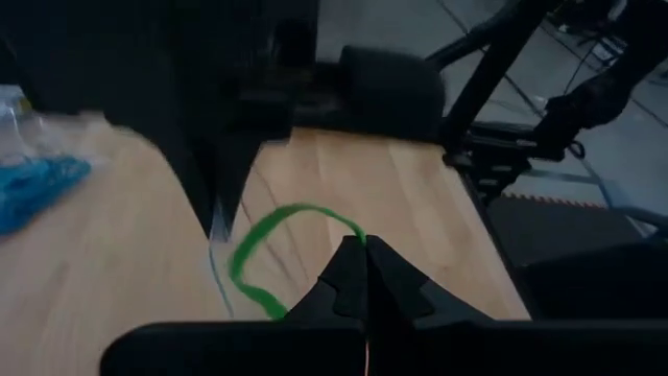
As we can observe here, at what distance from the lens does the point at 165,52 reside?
0.07 meters

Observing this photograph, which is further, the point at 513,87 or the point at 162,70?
the point at 513,87

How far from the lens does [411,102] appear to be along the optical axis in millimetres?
124

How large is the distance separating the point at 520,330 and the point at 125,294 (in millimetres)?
358

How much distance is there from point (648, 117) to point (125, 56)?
4.67 meters

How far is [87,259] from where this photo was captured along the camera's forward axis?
322 millimetres

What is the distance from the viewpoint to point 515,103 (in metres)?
2.76

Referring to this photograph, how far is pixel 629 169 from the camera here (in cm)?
247.8

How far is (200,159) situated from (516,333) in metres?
0.14

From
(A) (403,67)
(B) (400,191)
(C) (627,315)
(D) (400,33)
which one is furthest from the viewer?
(D) (400,33)

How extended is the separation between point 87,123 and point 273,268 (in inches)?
12.40

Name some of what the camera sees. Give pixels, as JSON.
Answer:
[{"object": "green band", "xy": [247, 247]}]

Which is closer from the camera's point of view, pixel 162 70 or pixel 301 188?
pixel 162 70

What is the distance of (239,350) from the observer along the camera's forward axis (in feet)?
0.12

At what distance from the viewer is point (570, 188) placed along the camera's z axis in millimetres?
2075

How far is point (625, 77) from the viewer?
0.58 metres

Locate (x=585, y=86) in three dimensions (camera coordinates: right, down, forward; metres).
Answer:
(0.465, -0.196, 0.624)

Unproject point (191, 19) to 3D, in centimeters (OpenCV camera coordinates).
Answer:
(-2.8, -3.4, 6.6)
